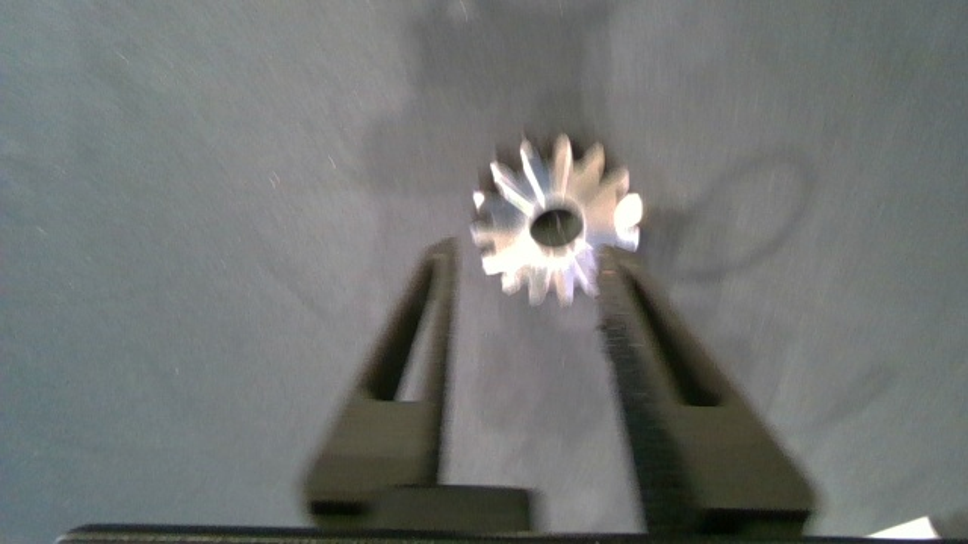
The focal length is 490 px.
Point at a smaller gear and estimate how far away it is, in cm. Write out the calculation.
Position in the image: (560, 212)
Opposite edges: (501, 276), (604, 161)
Span in pixels = √((604 - 501)² + (276 - 161)²) = 154 px
Actual span ≈ 5.4 cm
Distance from the camera = focal length · actual span / span in pixels = 490 · 5.4 / 154 = 17.2 cm
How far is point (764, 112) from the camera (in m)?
0.16
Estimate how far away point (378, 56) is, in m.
0.15
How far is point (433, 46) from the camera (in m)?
0.15
